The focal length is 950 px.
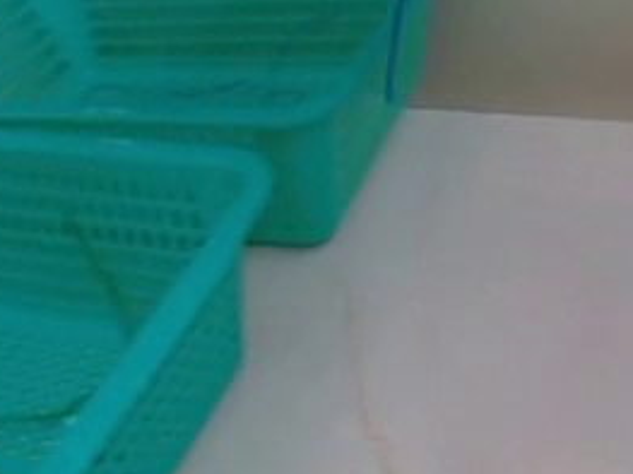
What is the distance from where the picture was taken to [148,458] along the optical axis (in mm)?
394

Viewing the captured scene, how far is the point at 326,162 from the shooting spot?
490 mm

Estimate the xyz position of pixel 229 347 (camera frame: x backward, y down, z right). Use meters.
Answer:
(-0.450, 0.053, -0.041)

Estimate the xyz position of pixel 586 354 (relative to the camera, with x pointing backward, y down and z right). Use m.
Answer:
(-0.439, 0.056, 0.128)

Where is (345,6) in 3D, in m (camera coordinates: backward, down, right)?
(-0.677, -0.157, 0.021)

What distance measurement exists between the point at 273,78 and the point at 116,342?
0.905ft

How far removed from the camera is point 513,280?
49.1cm

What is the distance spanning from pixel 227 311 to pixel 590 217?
0.211 meters

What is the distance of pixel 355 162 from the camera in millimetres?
539

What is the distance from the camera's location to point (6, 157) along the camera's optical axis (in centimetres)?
50.2

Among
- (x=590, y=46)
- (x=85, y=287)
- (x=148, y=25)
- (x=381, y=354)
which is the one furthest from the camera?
(x=148, y=25)

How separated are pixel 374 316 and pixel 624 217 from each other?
148mm

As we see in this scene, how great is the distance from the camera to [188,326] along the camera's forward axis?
36.3cm

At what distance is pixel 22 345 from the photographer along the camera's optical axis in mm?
533

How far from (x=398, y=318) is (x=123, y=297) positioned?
5.77 inches

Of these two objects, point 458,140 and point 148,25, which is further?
point 148,25

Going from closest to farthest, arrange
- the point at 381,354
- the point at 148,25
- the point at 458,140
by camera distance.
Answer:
the point at 381,354 → the point at 458,140 → the point at 148,25

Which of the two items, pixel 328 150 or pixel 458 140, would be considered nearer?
pixel 328 150

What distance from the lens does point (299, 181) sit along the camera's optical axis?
1.621 ft

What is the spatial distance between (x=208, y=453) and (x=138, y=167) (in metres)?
0.139

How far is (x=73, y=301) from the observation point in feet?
1.744

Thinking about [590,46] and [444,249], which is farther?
[590,46]

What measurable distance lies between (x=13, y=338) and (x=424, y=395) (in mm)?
241
